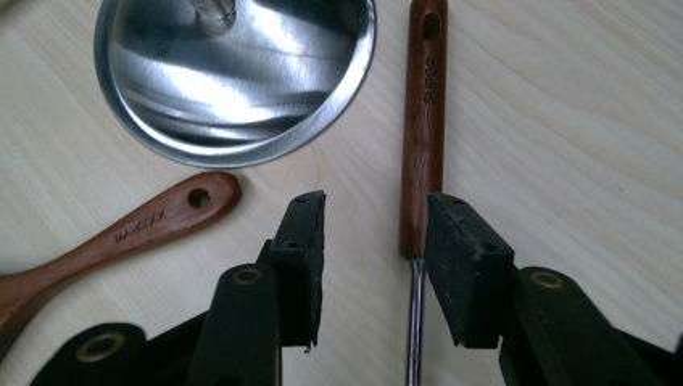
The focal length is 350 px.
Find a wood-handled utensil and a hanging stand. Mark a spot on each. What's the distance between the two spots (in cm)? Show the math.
Wood-handled utensil: pixel (422, 121), depth ≈ 15.8 cm
Hanging stand: pixel (232, 76), depth ≈ 17.5 cm
Difference across the image ≈ 9.5 cm
Depth difference = 17.5 − 15.8 = 1.7 cm
Distance = √(difference across the image² + depth difference²) = √(9.5² + 1.7²) = 9.7 cm
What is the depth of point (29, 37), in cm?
19.2
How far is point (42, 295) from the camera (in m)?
0.157
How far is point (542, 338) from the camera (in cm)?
5.4
